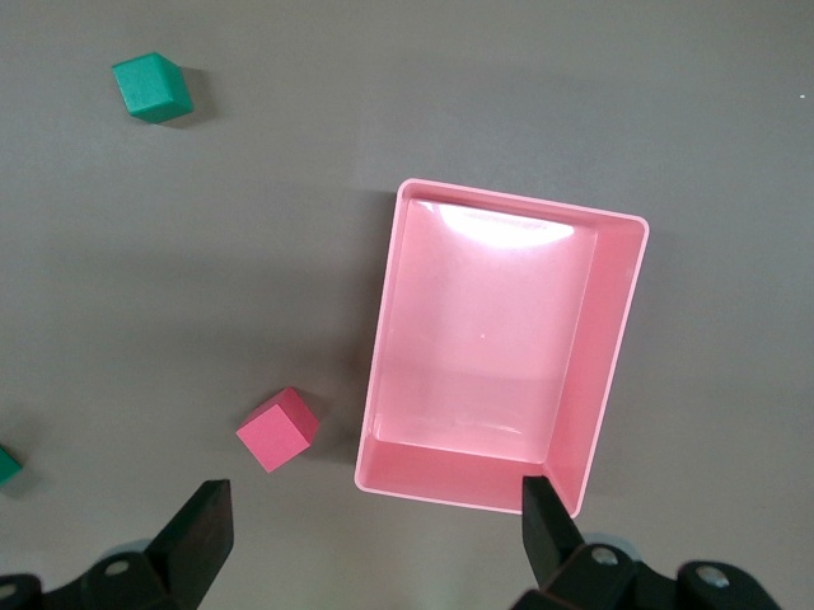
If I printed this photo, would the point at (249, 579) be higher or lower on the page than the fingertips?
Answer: Lower
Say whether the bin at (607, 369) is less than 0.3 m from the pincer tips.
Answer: No
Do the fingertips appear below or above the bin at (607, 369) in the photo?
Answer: Below
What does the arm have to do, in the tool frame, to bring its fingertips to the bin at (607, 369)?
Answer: 0.213 m to the right, 0.041 m down, 0.327 m forward
